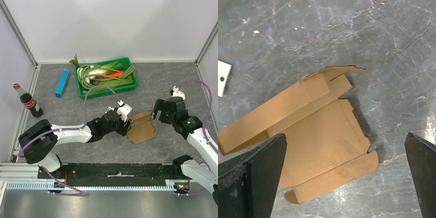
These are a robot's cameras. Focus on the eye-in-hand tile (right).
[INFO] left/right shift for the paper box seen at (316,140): left 0.041 meters
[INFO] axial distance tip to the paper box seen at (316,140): 0.079 meters
